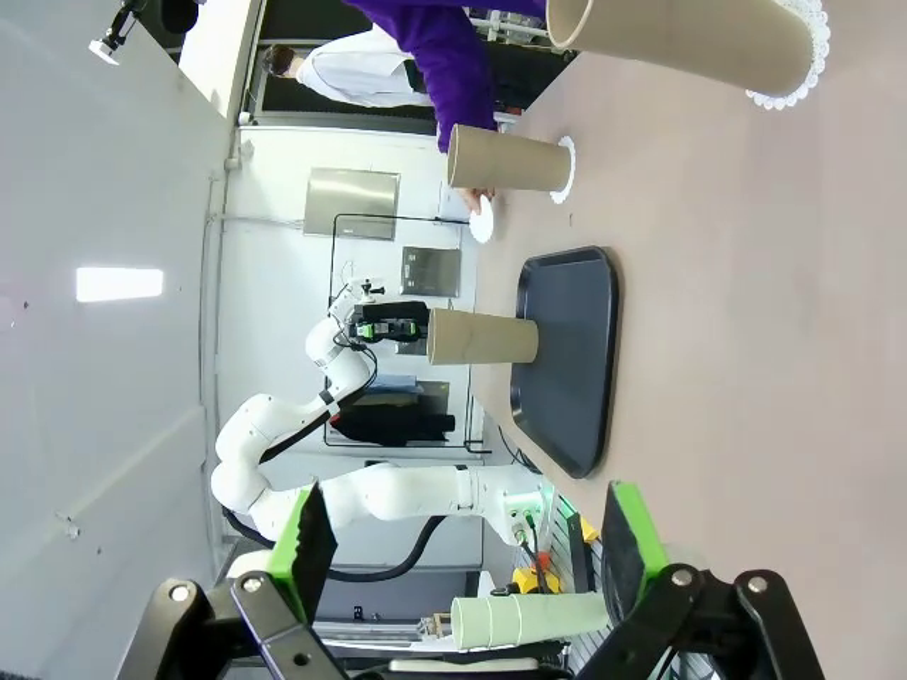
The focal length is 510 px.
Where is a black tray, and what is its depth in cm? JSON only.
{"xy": [569, 293], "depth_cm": 63.9}
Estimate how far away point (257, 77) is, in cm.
407.1
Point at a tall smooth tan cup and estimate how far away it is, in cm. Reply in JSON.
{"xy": [461, 336], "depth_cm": 72.2}
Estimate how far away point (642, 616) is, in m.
0.083
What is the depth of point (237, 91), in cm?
383.4
